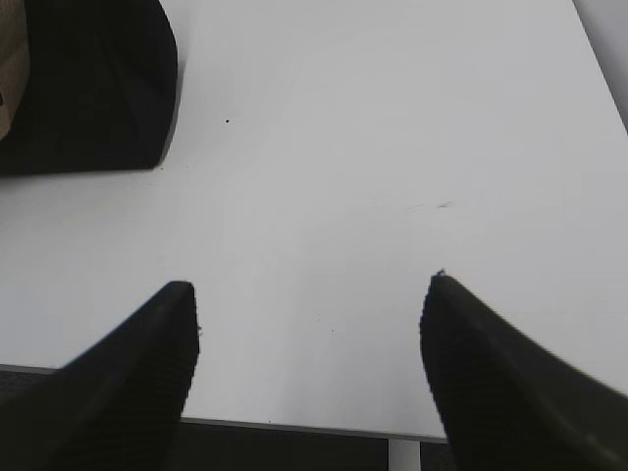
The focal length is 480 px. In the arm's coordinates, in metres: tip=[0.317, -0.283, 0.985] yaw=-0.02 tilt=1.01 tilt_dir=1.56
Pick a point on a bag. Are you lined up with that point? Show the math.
Bag: pixel (93, 88)
Spot straight below the gripper: (311, 461)
Error right in the image ~ -0.160 m
Error up in the image ~ 0.239 m
Image right, in the arm's axes = (cos(yaw), sin(yaw)) = (cos(-0.02), sin(-0.02)) = (1.000, -0.020)
Image up, in the arm's axes = (-sin(yaw), cos(yaw)) = (0.020, 1.000)
Move = error right * image right + error up * image up = -0.160 * (1.000, -0.020) + 0.239 * (0.020, 1.000) = (-0.155, 0.242) m
New position = tip + move = (0.317, -0.283) + (-0.155, 0.242) = (0.162, -0.041) m
Distance to move = sqrt((-0.155)**2 + 0.242**2) = 0.287 m
Lined up (within 0.02 m)? 0.287 >= 0.02, so no
